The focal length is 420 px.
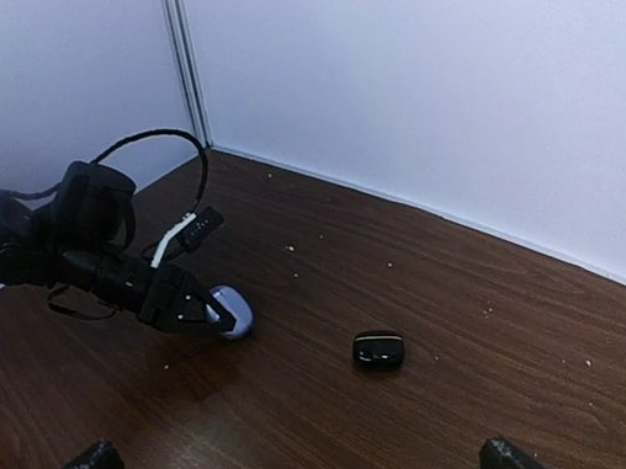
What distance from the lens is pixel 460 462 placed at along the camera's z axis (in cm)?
32.3

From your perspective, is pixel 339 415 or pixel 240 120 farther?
pixel 240 120

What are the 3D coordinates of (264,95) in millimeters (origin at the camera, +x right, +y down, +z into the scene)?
(-88, -256, 735)

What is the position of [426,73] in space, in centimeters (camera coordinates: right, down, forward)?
(15.8, -22.3, 53.5)

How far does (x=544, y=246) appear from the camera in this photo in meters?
0.54

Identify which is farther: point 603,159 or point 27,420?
point 603,159

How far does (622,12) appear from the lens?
0.34 meters

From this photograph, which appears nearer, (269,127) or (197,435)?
(197,435)

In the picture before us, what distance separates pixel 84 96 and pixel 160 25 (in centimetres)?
21.9

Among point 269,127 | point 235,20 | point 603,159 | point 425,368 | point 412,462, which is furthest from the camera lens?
point 269,127

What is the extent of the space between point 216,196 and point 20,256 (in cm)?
41.4

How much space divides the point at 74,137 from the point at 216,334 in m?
0.48

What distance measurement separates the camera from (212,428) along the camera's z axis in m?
0.37

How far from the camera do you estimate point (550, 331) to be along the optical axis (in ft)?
1.40

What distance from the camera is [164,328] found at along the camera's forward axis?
0.39 meters

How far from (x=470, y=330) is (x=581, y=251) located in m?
0.23

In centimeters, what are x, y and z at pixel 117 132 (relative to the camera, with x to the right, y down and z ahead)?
(-37.9, -20.3, 73.9)

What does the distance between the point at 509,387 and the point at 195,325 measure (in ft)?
1.09

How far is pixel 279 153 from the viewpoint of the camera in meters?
0.79

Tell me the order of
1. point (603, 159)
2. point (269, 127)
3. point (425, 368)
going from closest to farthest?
1. point (425, 368)
2. point (603, 159)
3. point (269, 127)

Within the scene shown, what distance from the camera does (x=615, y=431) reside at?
31.4 centimetres

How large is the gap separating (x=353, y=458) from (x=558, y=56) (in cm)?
49.7

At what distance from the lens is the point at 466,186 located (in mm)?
586
